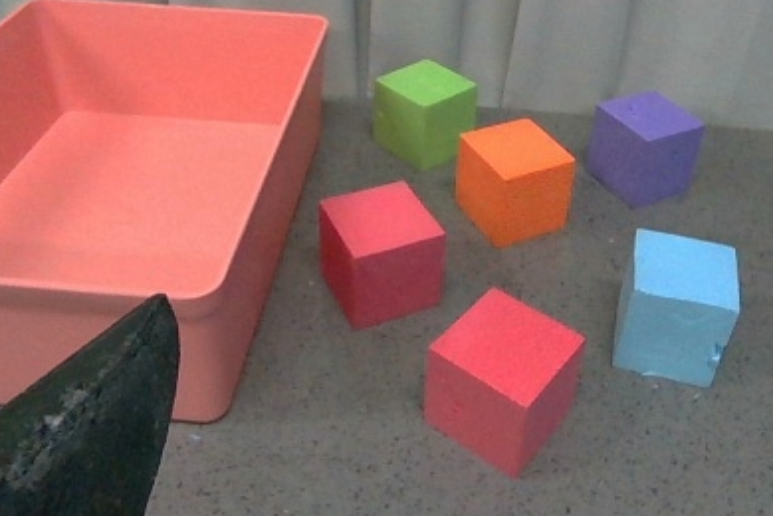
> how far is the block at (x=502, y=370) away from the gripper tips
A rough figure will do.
30 cm
